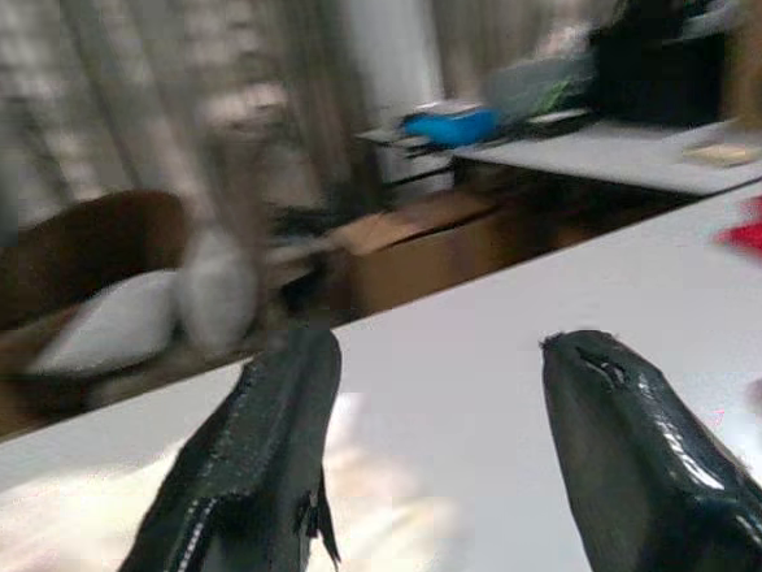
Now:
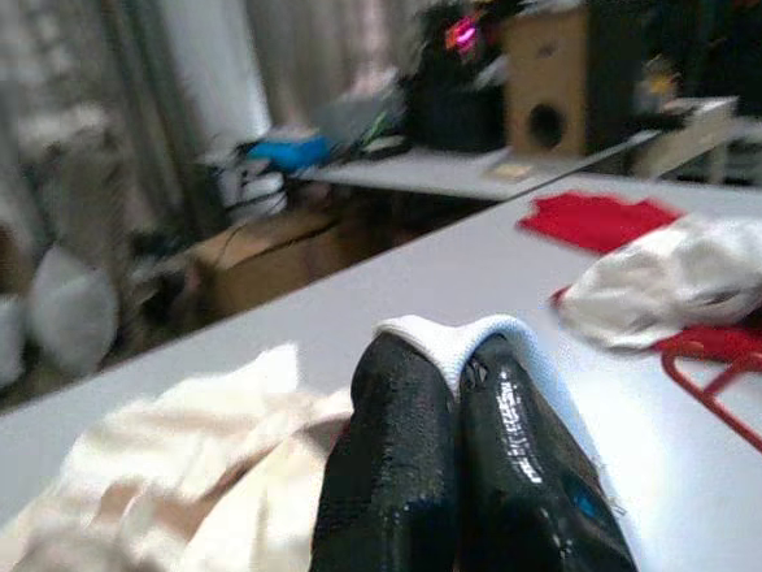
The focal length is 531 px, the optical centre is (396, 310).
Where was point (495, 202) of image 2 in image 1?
[698, 197]
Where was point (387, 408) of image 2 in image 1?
on the gripper
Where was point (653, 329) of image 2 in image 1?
out of view
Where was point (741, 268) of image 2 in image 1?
out of view
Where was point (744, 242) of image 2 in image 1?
out of view
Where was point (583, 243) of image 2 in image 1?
out of view
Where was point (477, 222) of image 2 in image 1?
[658, 229]
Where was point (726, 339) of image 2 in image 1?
out of view
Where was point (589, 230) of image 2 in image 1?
out of view
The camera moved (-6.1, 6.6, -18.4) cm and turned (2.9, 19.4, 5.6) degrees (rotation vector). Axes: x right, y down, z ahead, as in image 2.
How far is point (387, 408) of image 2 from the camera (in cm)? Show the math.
In image 1: it moves with the camera, so can't triangulate
Depth ~ 6.9 cm
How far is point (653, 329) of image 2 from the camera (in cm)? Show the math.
In image 1: out of view, so can't triangulate
Depth ~ 54.1 cm
